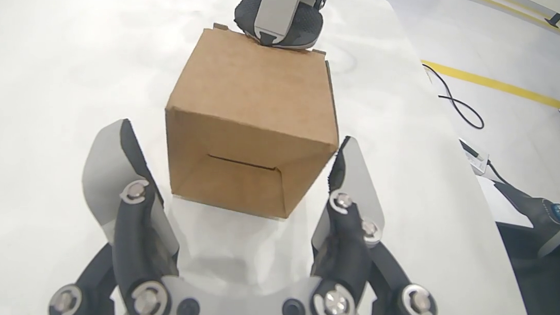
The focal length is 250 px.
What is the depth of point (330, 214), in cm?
8.8
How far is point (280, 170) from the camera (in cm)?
12.6
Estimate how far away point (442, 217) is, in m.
0.198
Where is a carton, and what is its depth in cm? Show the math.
Pixel: (250, 102)
Edges: (167, 102), (337, 148)
Size in the image = sqrt((337 - 167)^2 + (148 - 102)^2) = 176 px
Physical size: about 7.8 cm
Distance from the camera = focal length * physical size / size in the image = 250 * 7.8 / 176 = 11.1 cm
